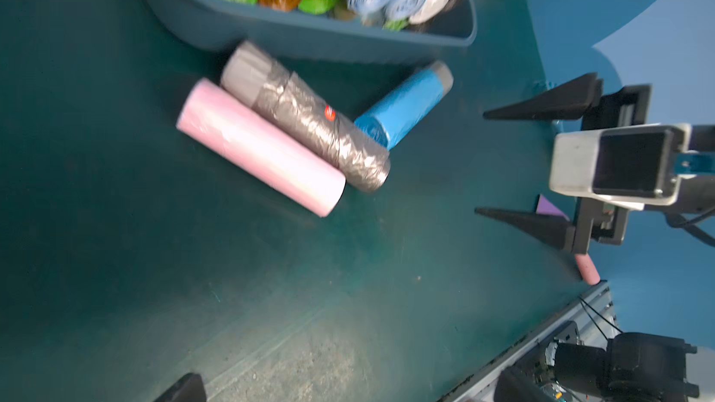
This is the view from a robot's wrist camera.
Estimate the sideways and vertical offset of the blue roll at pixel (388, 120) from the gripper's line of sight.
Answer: 4.1cm right; 3.5cm up
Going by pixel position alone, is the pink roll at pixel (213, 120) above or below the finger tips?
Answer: above
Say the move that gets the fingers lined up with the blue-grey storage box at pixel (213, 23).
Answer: 8.9cm left; 10.6cm up
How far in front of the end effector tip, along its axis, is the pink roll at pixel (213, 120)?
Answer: about 13.9cm
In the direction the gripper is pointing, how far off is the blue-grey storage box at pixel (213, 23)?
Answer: about 16.4cm
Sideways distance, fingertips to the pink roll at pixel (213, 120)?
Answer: 9.0cm left
